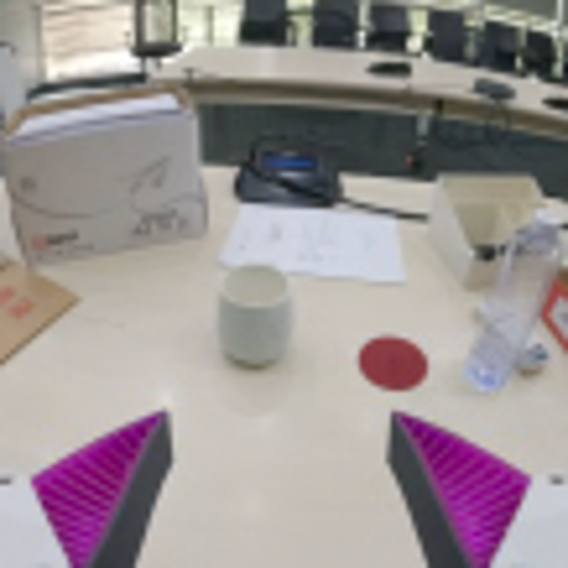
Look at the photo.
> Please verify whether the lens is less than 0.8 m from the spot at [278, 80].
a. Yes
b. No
b
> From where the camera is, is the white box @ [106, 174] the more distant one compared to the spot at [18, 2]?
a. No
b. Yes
a
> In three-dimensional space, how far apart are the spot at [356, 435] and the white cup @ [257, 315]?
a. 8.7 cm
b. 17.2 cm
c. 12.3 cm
b
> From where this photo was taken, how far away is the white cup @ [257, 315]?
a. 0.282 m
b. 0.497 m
b
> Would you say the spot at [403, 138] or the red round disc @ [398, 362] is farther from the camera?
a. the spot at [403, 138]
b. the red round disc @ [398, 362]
a
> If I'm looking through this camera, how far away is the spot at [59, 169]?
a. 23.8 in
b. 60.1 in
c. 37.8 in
a
